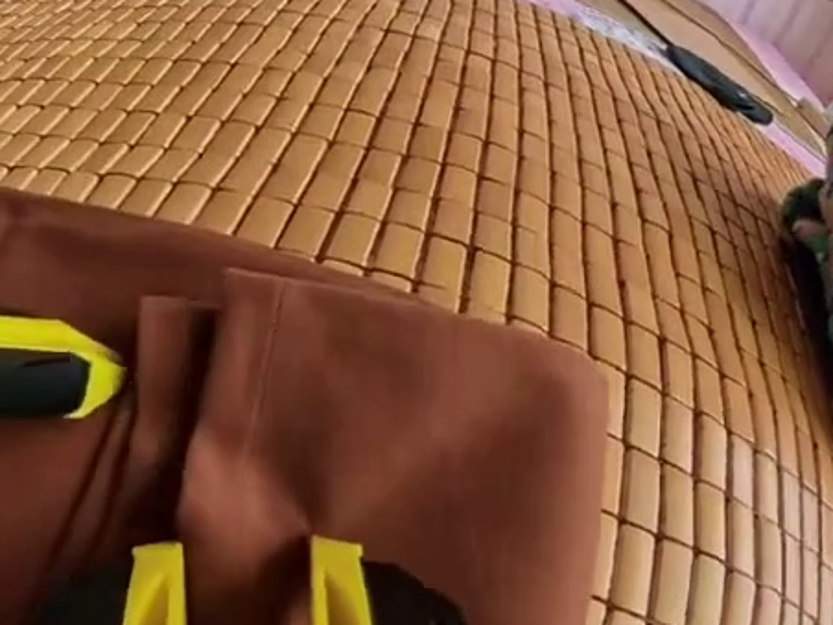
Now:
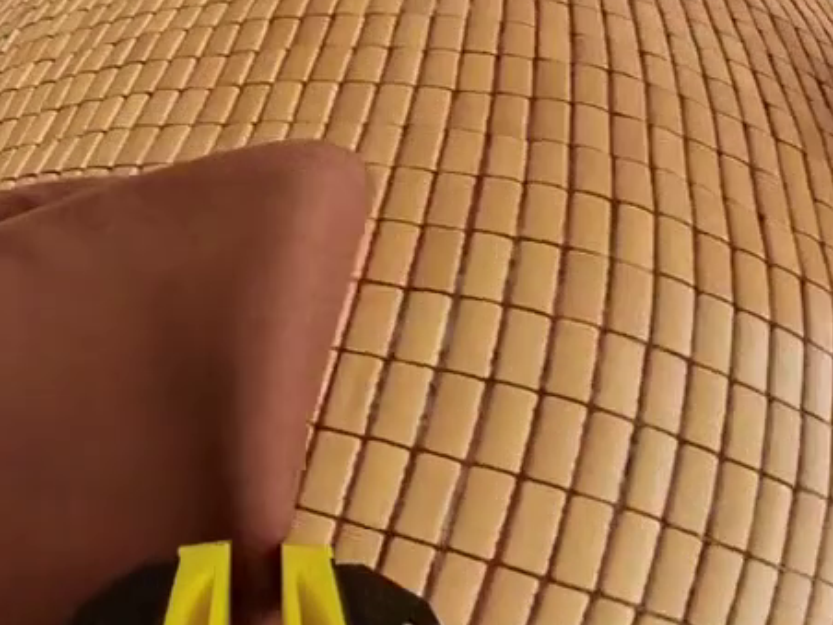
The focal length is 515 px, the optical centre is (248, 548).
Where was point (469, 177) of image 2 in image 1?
[329, 214]
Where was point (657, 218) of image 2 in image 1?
[517, 269]
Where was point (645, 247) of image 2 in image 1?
[500, 291]
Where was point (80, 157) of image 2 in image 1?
out of view
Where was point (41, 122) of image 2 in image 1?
out of view
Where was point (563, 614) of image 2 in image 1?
out of view
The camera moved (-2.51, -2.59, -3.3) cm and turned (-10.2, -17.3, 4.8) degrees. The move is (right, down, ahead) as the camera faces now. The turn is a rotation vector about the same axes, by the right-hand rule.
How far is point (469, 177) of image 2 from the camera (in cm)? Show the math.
Same point in image 1: (329, 214)
Lens distortion: too large to triangulate
Depth ≈ 21.1 cm
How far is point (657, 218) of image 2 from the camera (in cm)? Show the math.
Same point in image 1: (517, 269)
Lens distortion: too large to triangulate
Depth ≈ 17.7 cm
